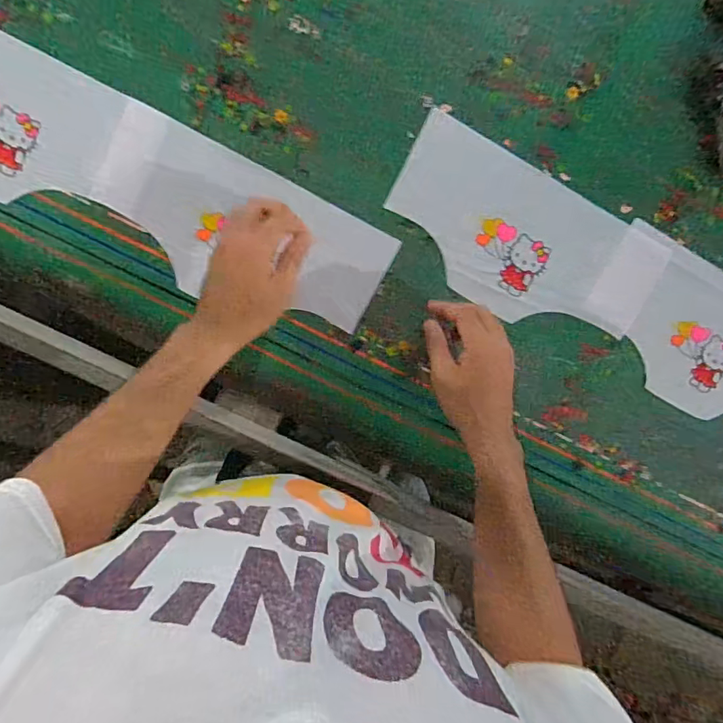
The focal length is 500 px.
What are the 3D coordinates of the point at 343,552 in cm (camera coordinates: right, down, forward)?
(-1.5, 15.5, 40.5)

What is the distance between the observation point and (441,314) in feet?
1.618

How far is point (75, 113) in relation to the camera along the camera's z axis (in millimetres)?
508

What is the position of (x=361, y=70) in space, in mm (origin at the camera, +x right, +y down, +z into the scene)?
(0, -302, 518)

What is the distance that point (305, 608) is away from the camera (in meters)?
0.311

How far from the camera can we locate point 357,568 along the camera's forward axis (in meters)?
0.410

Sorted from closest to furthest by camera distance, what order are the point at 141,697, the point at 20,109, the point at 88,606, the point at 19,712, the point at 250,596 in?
the point at 19,712, the point at 141,697, the point at 88,606, the point at 250,596, the point at 20,109

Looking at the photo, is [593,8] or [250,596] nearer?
[250,596]

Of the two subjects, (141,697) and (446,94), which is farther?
(446,94)

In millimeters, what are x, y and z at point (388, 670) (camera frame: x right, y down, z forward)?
(16, 177, 286)

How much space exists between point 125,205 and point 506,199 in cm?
41.1

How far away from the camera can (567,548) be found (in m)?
0.638

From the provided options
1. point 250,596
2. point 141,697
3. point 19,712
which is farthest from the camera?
point 250,596

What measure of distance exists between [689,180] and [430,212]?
294 millimetres

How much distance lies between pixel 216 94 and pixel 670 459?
0.655m

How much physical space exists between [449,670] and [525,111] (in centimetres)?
52.1

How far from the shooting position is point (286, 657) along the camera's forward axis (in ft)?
0.884

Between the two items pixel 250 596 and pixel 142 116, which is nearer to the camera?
pixel 250 596

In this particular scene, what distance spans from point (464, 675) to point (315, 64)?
1.814 feet

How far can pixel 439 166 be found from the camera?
0.539 meters

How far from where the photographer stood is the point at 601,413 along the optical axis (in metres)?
0.584

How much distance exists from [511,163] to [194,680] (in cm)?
53.7

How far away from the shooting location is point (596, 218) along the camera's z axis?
54.6 centimetres
